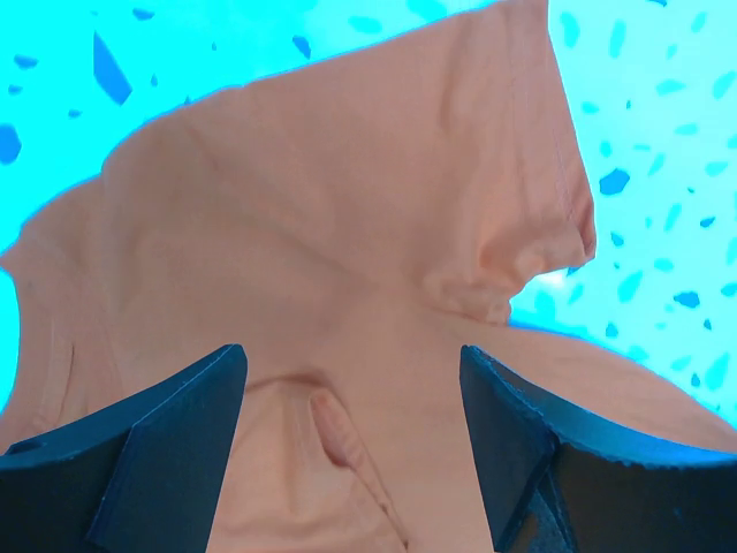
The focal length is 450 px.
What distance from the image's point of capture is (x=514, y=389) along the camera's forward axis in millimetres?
102

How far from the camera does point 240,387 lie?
143 mm

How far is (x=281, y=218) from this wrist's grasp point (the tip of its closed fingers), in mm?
112

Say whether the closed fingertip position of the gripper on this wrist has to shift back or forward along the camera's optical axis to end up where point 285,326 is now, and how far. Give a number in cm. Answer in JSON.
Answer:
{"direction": "forward", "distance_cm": 10.0}

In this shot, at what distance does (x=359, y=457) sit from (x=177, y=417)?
19.3cm

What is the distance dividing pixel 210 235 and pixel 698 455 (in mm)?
221

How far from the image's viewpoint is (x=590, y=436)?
0.250ft

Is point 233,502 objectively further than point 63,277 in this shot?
Yes

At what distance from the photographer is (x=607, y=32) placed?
0.771 ft

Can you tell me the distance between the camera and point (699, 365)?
0.939 ft

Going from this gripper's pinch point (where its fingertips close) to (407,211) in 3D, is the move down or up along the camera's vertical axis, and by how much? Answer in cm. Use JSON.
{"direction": "up", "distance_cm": 6.1}

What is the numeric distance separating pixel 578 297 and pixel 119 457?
9.95 inches

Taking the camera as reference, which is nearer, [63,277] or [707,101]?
[63,277]

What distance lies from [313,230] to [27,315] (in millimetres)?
154

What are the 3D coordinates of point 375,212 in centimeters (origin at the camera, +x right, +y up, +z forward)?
(0.0, 3.6, 24.1)

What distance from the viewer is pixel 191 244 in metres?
0.233

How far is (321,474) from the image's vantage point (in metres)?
0.270

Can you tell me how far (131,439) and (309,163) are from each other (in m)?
0.177

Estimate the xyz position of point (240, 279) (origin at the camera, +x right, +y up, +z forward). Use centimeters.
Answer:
(-7.3, 0.0, 24.0)

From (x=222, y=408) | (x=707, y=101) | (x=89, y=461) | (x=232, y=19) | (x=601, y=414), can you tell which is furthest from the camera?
(x=601, y=414)

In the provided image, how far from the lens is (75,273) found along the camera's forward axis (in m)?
0.229

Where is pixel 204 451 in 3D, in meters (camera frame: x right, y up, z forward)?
(-0.043, -0.043, 0.111)

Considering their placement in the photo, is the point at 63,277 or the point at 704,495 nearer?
the point at 704,495

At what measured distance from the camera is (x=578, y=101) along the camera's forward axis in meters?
0.241

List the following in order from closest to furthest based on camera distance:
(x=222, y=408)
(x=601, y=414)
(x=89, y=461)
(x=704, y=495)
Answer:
(x=704, y=495) → (x=89, y=461) → (x=222, y=408) → (x=601, y=414)

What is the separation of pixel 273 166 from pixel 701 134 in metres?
0.241

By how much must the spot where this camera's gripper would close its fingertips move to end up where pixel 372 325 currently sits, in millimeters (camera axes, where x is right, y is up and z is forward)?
(6, -1, 106)
